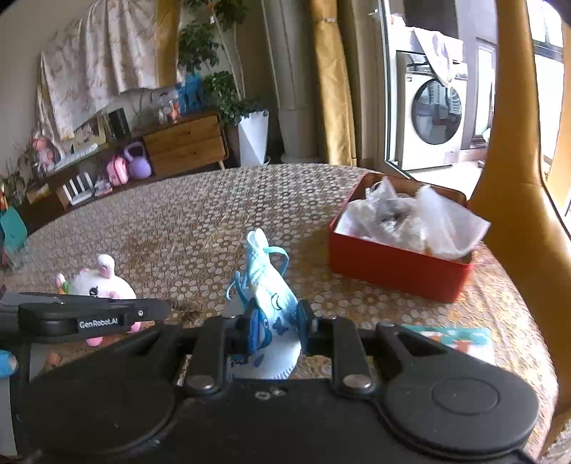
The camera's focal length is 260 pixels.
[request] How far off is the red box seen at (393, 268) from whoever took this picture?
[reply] About 28.4 centimeters.
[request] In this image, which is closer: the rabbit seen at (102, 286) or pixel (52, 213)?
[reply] The rabbit seen at (102, 286).
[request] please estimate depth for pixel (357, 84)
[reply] About 126.2 centimeters.
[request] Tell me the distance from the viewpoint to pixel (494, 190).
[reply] About 49.8 centimeters.
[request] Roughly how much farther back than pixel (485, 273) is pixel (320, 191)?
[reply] About 22.4 centimeters.
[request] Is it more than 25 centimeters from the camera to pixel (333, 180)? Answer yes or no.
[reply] Yes.
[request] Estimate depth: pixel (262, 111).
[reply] About 156.8 centimeters.
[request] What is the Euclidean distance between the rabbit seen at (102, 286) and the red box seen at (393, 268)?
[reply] About 34.2 centimeters.
